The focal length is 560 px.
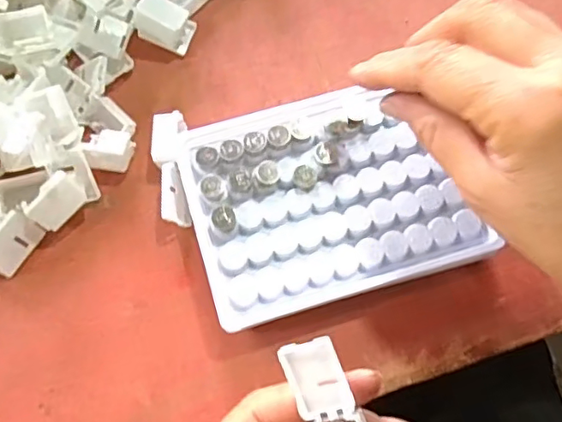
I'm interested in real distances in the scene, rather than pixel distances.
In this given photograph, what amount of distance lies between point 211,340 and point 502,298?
13.6 centimetres

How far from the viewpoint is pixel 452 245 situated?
0.825 feet

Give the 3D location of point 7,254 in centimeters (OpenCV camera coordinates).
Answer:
(-12.6, 2.0, 25.8)

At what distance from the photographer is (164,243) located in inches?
10.58

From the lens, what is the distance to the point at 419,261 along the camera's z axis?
9.88 inches

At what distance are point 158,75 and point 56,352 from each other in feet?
0.480

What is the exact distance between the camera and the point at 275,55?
0.304 m

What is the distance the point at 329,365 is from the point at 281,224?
0.078 m

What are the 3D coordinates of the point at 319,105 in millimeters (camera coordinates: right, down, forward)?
(19, -50, 269)

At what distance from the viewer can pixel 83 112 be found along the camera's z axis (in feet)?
0.913

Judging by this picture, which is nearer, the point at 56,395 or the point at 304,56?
the point at 56,395

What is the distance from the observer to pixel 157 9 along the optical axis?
287 millimetres

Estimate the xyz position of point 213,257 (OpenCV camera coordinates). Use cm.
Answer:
(-3.0, 2.0, 24.7)

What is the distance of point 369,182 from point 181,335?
0.111 meters

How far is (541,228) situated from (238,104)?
0.165m

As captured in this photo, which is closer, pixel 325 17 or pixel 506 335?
pixel 506 335

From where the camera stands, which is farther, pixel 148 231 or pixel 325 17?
pixel 325 17

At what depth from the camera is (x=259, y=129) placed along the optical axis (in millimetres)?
262

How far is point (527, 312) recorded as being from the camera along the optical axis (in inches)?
10.19

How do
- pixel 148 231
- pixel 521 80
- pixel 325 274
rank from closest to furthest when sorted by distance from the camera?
pixel 521 80 < pixel 325 274 < pixel 148 231

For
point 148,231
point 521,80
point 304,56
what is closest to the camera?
point 521,80

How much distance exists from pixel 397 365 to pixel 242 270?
0.081 meters

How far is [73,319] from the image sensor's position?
0.259 meters
